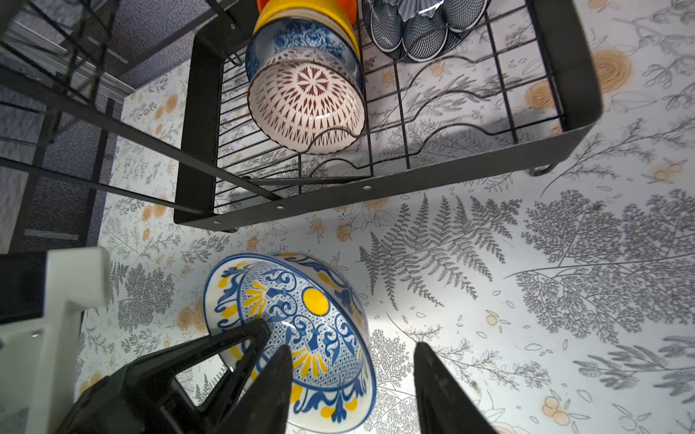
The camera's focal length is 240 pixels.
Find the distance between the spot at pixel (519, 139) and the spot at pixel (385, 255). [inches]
6.3 in
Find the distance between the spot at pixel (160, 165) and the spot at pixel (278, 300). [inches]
17.3 in
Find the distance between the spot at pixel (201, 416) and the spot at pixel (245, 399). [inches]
4.5 in
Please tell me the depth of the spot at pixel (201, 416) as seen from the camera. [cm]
14.4 cm
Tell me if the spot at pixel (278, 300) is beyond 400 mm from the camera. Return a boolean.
false
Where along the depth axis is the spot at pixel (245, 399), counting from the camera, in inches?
2.7 in
